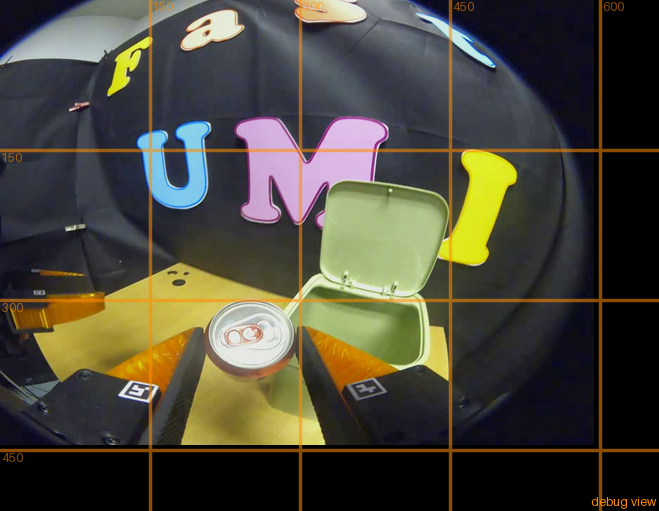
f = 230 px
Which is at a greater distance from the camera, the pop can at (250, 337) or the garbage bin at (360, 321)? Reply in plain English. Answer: Between the pop can at (250, 337) and the garbage bin at (360, 321), the one lying at greater depth is the garbage bin.
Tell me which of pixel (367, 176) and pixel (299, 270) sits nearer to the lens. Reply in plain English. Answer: Between pixel (367, 176) and pixel (299, 270), the one closer to the camera is pixel (367, 176).
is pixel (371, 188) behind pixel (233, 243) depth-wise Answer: No
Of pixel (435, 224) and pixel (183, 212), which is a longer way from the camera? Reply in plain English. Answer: Of the two, pixel (435, 224) and pixel (183, 212), the farther is pixel (183, 212).
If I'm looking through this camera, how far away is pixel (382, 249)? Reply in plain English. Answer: The range from the camera to pixel (382, 249) is 33.2cm.
